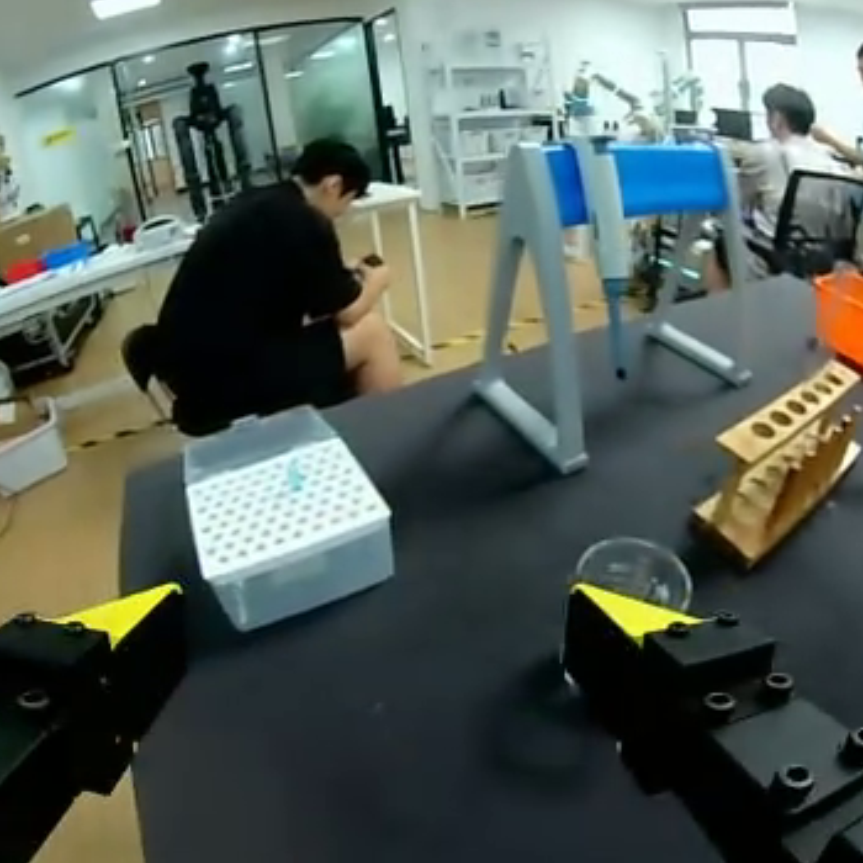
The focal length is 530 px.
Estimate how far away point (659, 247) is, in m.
2.188
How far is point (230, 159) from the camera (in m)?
2.885
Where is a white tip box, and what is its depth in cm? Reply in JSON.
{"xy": [289, 519], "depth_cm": 34.2}
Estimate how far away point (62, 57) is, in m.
3.899
